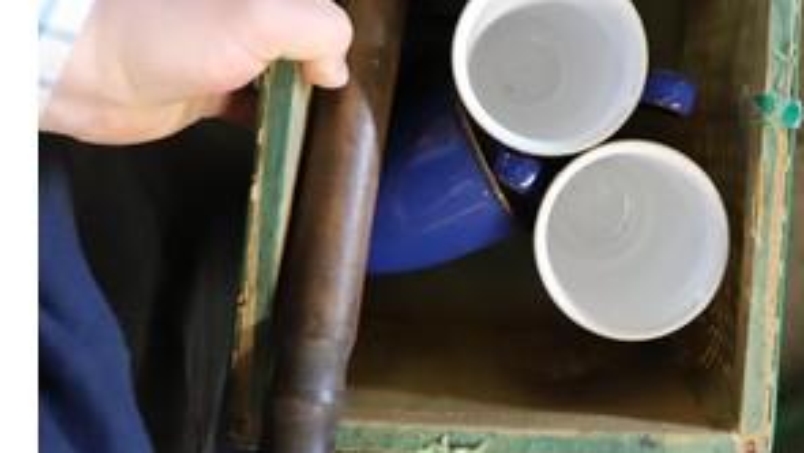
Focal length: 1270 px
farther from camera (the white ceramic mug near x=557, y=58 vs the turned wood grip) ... white ceramic mug
